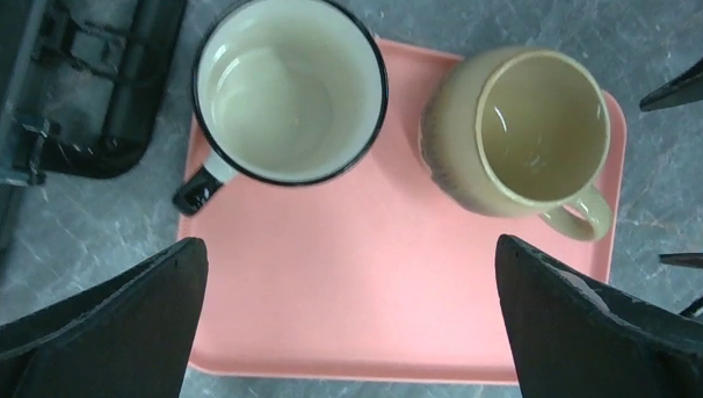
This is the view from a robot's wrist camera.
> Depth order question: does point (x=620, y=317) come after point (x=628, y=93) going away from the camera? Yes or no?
No.
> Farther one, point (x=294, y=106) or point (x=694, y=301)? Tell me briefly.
Point (x=694, y=301) is the farther one.
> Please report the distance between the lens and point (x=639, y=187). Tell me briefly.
About 0.393 m from the camera.
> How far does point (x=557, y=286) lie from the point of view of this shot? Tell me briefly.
Roughly 0.104 m from the viewpoint.
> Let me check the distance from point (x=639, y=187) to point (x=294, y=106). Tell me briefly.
Straight line: 0.280 m.
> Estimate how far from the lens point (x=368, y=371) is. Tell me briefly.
0.339 m or so.
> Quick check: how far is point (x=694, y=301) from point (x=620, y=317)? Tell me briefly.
About 0.407 m, straight-line.
